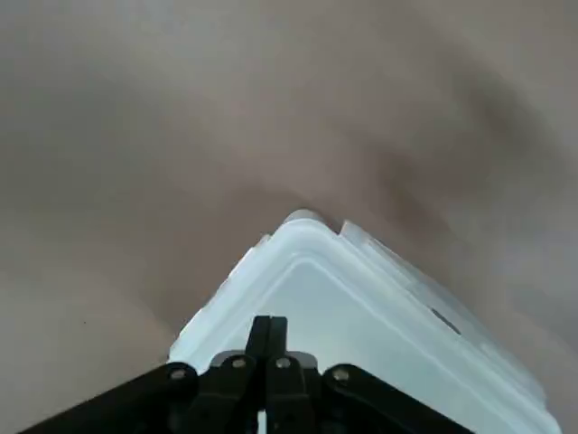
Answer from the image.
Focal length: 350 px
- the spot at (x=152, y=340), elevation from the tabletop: 0.0 centimeters
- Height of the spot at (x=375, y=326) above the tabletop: 12.9 centimeters
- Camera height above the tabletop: 30.2 centimeters
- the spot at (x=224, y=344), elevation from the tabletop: 10.4 centimeters
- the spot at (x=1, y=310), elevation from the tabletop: 0.0 centimeters
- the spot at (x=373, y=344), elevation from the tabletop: 12.9 centimeters
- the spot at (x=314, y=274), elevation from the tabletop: 12.7 centimeters
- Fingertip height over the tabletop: 15.7 centimeters
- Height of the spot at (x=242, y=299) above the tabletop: 10.7 centimeters
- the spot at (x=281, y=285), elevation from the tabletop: 12.4 centimeters
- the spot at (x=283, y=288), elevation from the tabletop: 12.5 centimeters
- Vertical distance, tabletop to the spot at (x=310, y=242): 11.4 centimeters
